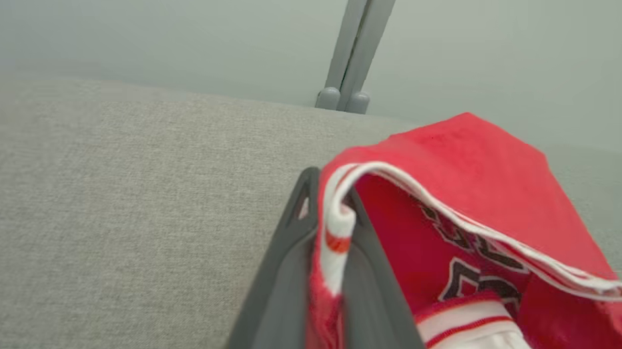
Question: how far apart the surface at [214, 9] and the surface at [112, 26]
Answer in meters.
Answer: Looks like 0.163 m.

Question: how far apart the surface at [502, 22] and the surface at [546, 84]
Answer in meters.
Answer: Looks like 0.211 m.

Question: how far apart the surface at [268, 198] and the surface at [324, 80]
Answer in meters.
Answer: Looks like 0.435 m.

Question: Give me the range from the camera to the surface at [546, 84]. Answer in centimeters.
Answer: Its depth is about 66.8 cm.

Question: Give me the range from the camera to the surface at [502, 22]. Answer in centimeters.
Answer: Estimated at 55.8 cm.

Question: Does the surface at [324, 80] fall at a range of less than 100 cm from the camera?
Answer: Yes.

